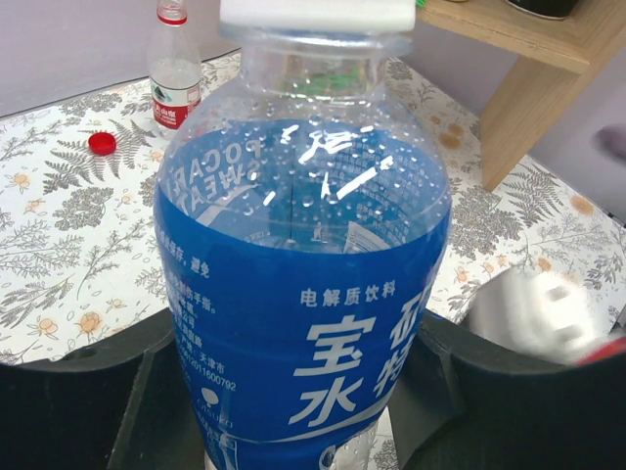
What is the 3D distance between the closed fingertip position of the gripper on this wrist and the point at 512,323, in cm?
8.8

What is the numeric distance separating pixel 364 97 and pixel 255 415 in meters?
0.064

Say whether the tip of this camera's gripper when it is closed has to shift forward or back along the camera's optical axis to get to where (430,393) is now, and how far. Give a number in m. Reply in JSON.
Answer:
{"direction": "back", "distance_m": 0.067}

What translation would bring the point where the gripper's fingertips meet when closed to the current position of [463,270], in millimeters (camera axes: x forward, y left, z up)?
(350, -207, -24)

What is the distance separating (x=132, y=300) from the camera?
1.288ft

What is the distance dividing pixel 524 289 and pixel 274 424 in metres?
0.129

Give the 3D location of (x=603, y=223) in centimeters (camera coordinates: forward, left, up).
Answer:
(60.9, -47.8, 2.4)

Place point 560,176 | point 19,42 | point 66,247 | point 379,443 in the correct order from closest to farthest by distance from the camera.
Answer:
1. point 379,443
2. point 66,247
3. point 19,42
4. point 560,176

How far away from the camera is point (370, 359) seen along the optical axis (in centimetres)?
7.2

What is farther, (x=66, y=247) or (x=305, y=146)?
(x=66, y=247)

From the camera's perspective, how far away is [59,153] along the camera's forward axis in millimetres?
478

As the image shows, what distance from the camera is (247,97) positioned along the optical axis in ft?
0.238

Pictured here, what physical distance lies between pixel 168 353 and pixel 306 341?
0.038 m

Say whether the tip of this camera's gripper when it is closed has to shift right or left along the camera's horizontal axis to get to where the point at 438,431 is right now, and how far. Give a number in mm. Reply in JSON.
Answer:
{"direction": "right", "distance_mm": 28}

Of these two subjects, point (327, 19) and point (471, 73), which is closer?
point (327, 19)

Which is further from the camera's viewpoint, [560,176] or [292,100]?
[560,176]

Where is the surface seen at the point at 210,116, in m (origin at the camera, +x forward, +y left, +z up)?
(0.073, 0.018, 0.023)

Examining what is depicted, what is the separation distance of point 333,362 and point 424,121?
669 millimetres

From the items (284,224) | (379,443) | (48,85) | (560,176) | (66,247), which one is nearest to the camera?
(284,224)

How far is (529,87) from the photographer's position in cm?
54.7

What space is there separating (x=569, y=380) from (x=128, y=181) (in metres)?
0.507

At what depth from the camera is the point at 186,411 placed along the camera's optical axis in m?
0.097

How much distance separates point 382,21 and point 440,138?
637 millimetres

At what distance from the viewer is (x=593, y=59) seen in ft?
1.382

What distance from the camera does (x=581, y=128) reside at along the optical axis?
64.3 cm

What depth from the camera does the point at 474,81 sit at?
709 mm

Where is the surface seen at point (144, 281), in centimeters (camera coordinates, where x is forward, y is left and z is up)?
(40.6, 17.1, -4.5)
